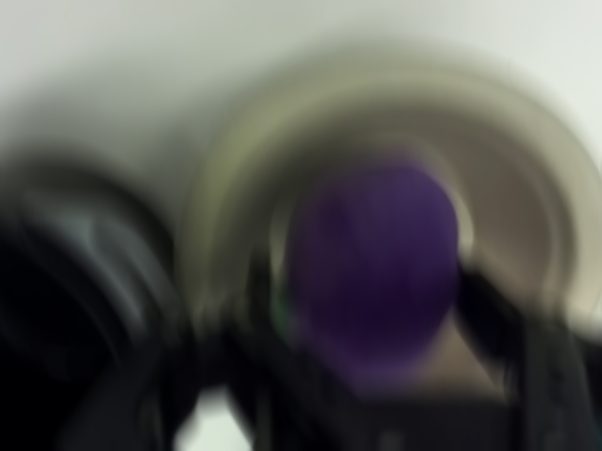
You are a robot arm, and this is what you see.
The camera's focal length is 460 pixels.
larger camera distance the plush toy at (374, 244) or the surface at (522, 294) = the surface at (522, 294)
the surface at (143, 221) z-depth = 18 centimetres
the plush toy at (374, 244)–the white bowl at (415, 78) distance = 5 centimetres
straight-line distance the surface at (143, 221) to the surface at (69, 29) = 8 centimetres
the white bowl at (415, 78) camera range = 15 centimetres
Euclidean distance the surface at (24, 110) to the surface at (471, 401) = 19 centimetres
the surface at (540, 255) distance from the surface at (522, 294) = 2 centimetres
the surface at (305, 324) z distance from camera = 15 centimetres
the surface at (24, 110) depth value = 18 centimetres
